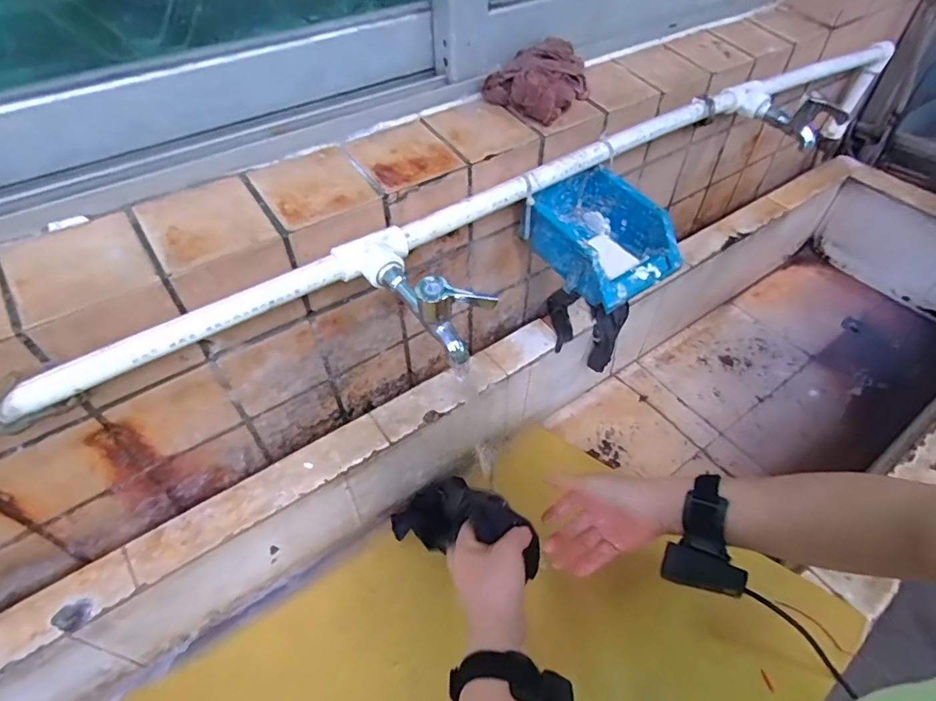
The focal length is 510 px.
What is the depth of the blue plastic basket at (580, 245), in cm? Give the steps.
Edges: (565, 178), (638, 294)
Physical size ≈ 16.7 cm
Size in the image = √((638 − 565)² + (294 − 178)²) = 137 px
Depth = focal length × physical size ÷ size in the image = 510 × 16.7 ÷ 137 = 62.2 cm
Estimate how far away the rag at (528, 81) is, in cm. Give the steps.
Edges: (488, 102), (570, 43)
Physical size ≈ 12.2 cm
Size in the image = √((570 − 488)² + (102 − 43)²) = 101 px
Depth = focal length × physical size ÷ size in the image = 510 × 12.2 ÷ 101 = 61.6 cm
